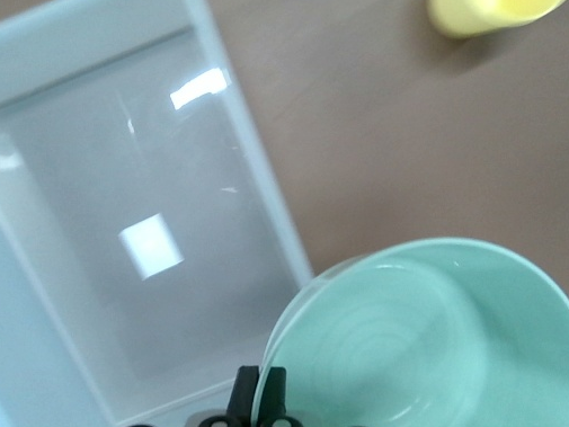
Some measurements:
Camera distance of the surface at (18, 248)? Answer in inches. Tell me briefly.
Seen from the camera, the surface at (18, 248) lies at a depth of 14.5 inches.
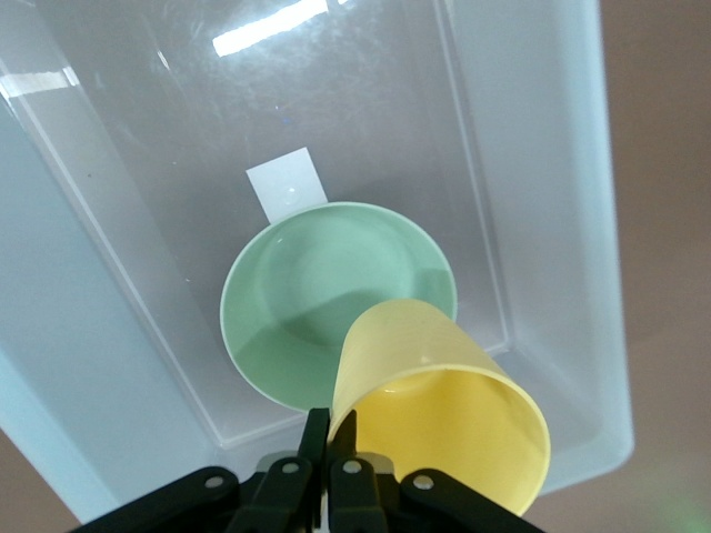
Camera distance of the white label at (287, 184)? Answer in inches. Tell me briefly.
Seen from the camera, the white label at (287, 184) lies at a depth of 9.3 inches.
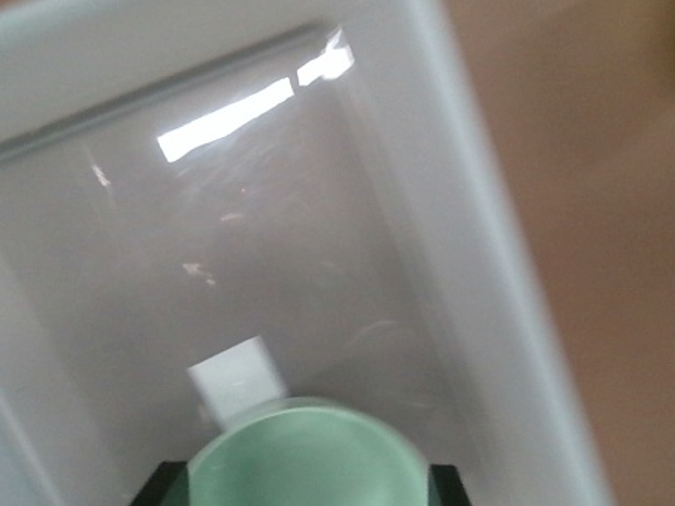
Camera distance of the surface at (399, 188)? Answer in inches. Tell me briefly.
Seen from the camera, the surface at (399, 188) lies at a depth of 11.2 inches.
